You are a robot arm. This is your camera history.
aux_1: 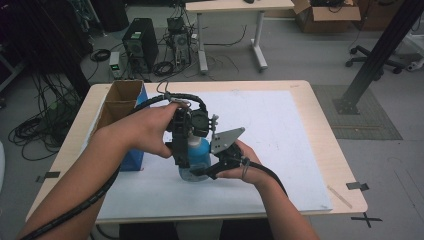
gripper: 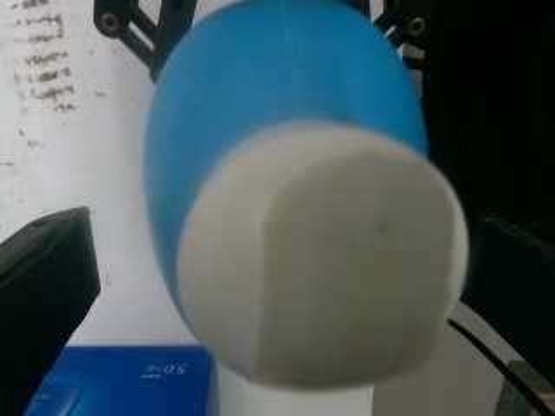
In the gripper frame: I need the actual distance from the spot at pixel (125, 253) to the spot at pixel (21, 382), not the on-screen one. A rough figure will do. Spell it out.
twenty-two centimetres
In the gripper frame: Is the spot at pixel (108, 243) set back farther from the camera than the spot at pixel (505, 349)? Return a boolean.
false
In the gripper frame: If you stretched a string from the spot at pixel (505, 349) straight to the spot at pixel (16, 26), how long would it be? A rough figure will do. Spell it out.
one hundred thirty-nine centimetres
